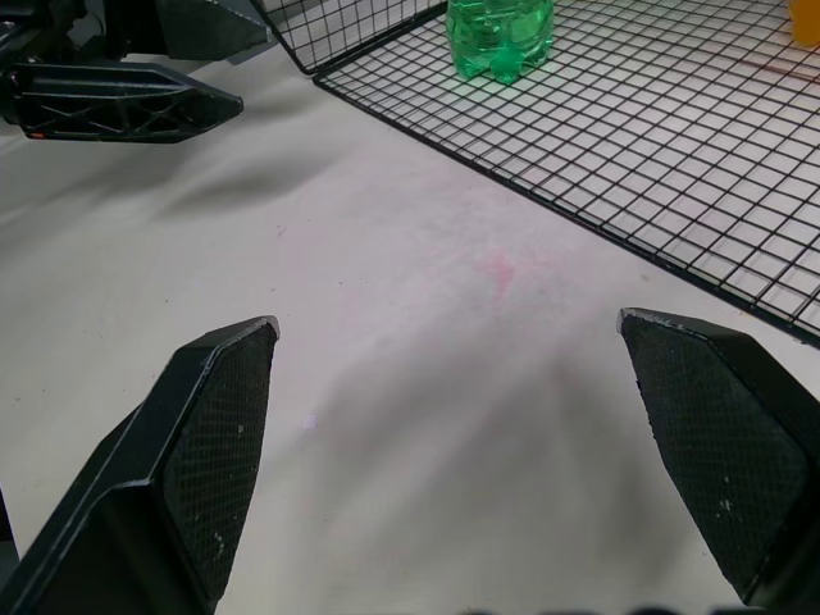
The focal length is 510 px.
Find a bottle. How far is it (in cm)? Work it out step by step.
Location: (500, 37)
Endpoints: (450, 42), (551, 42)
Span in the image = 551 - 450 = 101 px
Real span ≈ 5.7 cm
Distance = focal length · real span / span in the image = 510 · 5.7 / 101 = 28.8 cm
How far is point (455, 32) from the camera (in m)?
0.284
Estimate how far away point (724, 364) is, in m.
0.070
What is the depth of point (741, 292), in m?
0.176
